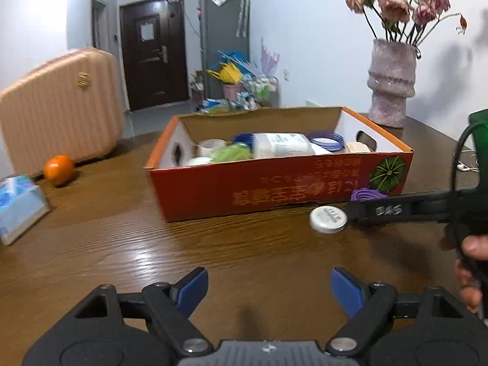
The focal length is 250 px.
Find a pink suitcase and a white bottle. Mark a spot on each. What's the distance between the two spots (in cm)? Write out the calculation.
Pink suitcase: pixel (67, 108), depth ≈ 35.5 cm
White bottle: pixel (267, 145), depth ≈ 36.6 cm
Difference across the image ≈ 41.6 cm
Depth difference = 36.6 - 35.5 = 1.1 cm
Distance = √(difference across the image² + depth difference²) = √(41.6² + 1.1²) = 41.6 cm
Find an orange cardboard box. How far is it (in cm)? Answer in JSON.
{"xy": [219, 189], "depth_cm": 27.2}
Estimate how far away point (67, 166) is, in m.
0.368
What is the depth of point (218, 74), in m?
2.449
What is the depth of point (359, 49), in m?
0.945
